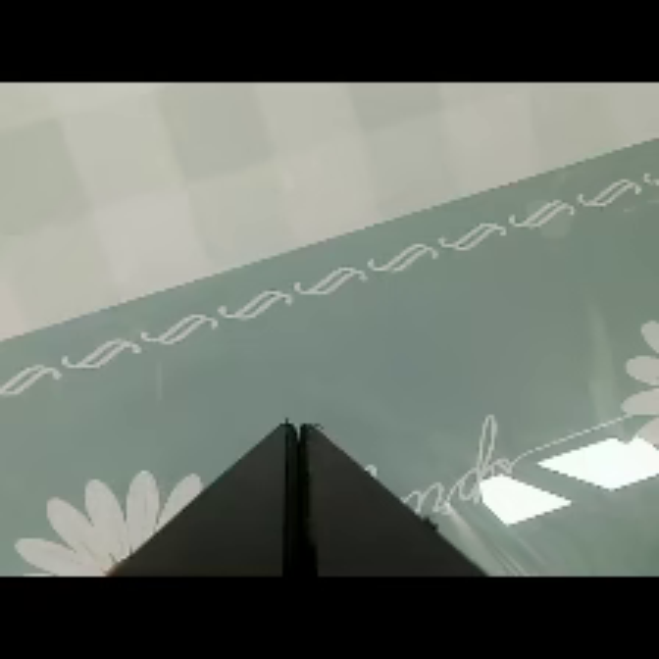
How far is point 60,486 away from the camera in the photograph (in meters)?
0.313

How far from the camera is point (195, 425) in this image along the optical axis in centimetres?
32.0

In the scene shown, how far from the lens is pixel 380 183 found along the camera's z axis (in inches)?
12.35

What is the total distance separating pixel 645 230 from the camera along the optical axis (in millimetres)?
347

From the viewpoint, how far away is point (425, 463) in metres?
0.349

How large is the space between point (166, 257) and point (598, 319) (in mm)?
213

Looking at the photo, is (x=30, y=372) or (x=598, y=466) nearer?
(x=30, y=372)

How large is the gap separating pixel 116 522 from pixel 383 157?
0.204 meters

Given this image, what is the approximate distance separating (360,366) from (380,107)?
0.116 meters

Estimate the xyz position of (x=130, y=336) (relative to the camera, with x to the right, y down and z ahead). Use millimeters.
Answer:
(-76, -2, 305)

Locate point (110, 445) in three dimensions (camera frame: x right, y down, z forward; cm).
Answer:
(-8.7, 4.7, 31.4)

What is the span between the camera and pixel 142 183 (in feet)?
0.961

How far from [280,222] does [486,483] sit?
169 mm

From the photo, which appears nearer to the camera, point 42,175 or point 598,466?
point 42,175

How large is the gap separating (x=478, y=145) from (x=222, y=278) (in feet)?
0.426

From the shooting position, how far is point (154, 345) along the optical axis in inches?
12.14

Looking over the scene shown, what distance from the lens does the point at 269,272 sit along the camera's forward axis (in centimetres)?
31.2

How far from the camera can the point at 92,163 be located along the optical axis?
0.287 metres

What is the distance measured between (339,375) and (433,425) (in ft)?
0.182

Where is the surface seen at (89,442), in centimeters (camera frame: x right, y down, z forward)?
(-9.6, 4.5, 31.2)

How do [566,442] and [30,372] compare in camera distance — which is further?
[566,442]
